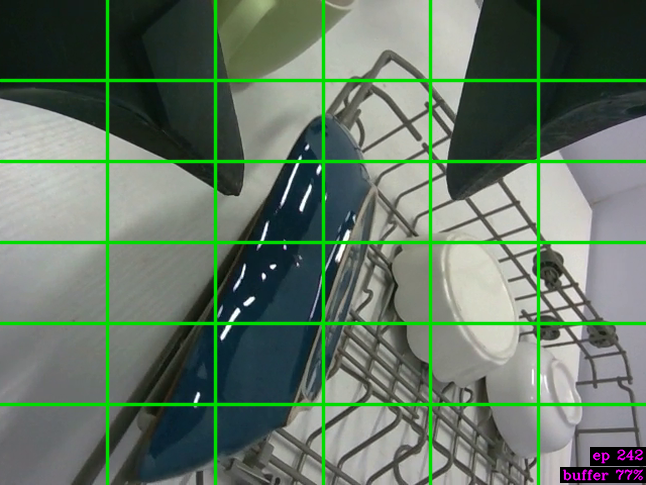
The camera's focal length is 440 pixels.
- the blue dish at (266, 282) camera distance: 14.9 centimetres
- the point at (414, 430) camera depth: 33.5 centimetres
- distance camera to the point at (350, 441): 29.0 centimetres
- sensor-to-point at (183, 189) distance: 26.9 centimetres
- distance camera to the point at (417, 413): 34.4 centimetres
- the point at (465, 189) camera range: 12.9 centimetres
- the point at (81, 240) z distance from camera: 22.0 centimetres
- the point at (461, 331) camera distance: 32.8 centimetres
